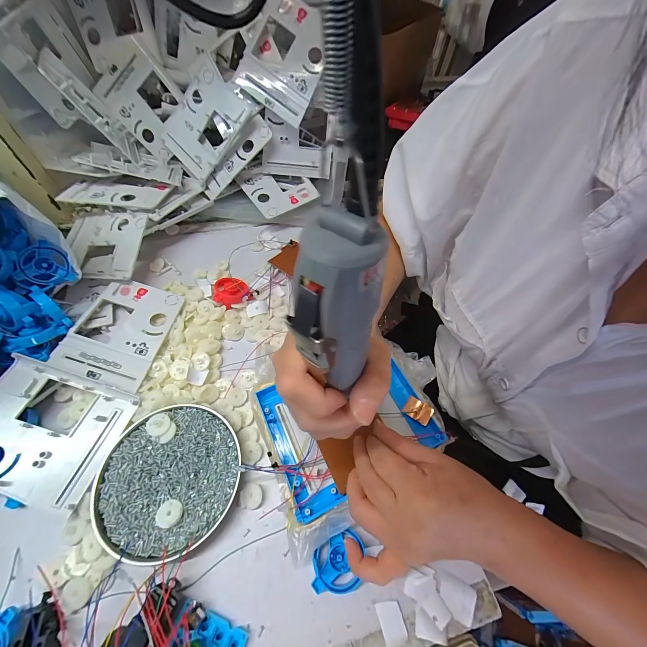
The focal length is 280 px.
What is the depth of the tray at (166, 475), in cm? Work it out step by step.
Edges: (167, 406), (167, 562)
Actual span ≈ 16.0 cm
Span in pixels = 562 - 406 = 156 px
Depth = focal length · actual span / span in pixels = 280 · 16.0 / 156 = 28.7 cm
